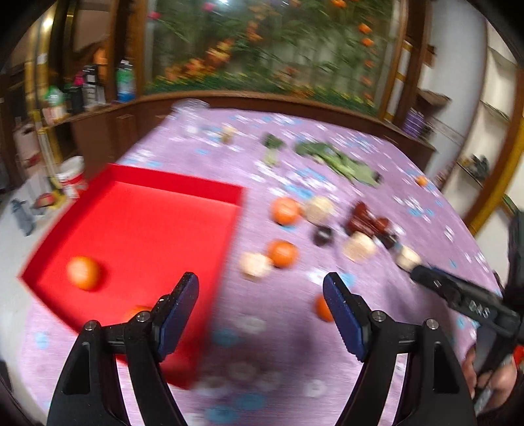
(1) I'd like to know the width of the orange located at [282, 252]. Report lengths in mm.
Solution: 31 mm.
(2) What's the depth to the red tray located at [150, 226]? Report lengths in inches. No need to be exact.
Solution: 9 in.
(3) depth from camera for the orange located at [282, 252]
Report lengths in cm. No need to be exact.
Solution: 20 cm.
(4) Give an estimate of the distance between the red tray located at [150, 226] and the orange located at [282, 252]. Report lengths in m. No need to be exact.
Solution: 0.16 m.
